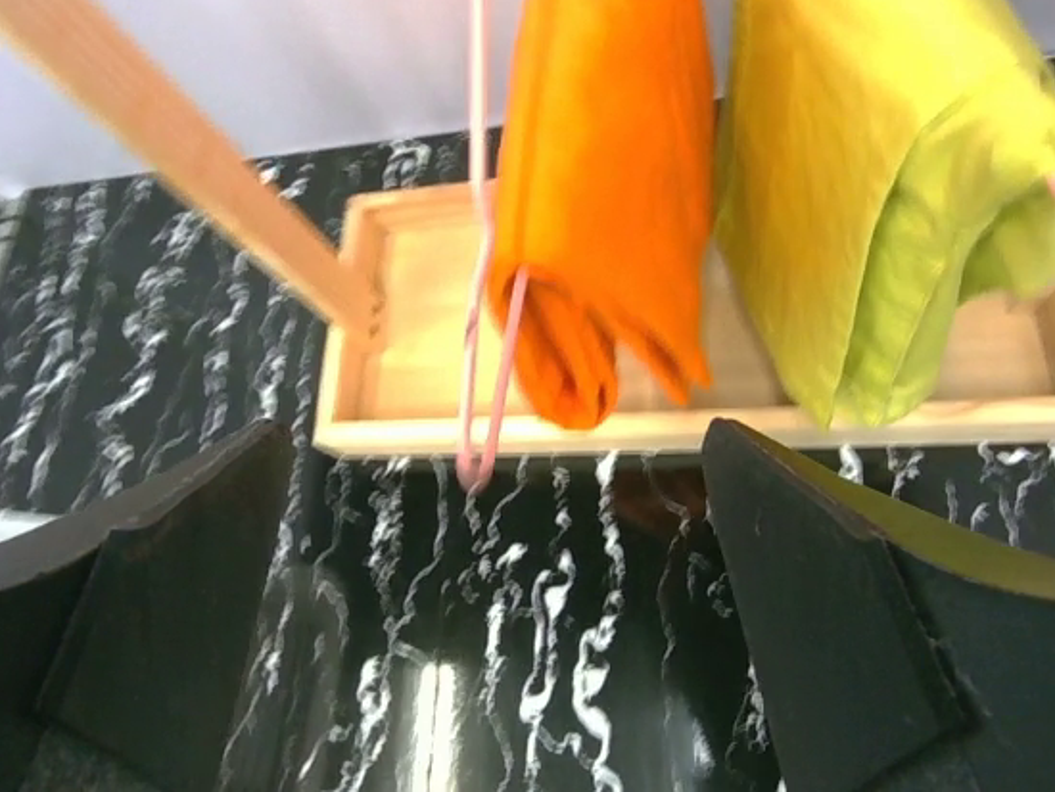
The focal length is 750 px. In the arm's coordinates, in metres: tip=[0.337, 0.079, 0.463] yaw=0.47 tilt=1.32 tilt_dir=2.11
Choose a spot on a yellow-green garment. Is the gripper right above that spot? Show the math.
Yellow-green garment: at (898, 125)
Spot straight below the gripper: (674, 622)
Gap right in the picture ~ 0.122 m
Gap up in the picture ~ 0.138 m
Picture right, in the arm's axes = (cos(yaw), sin(yaw)) = (cos(0.47), sin(0.47)) = (0.892, 0.453)
Picture up, in the arm's axes = (-sin(yaw), cos(yaw)) = (-0.453, 0.892)
Move = gap right * picture right + gap up * picture up = 0.122 * (0.892, 0.453) + 0.138 * (-0.453, 0.892) = (0.046, 0.178) m
New position = tip + move = (0.337, 0.079) + (0.046, 0.178) = (0.383, 0.257) m
Distance to move = sqrt(0.046**2 + 0.178**2) = 0.184 m
Lined up (within 0.02 m)? 0.184 >= 0.02, so no
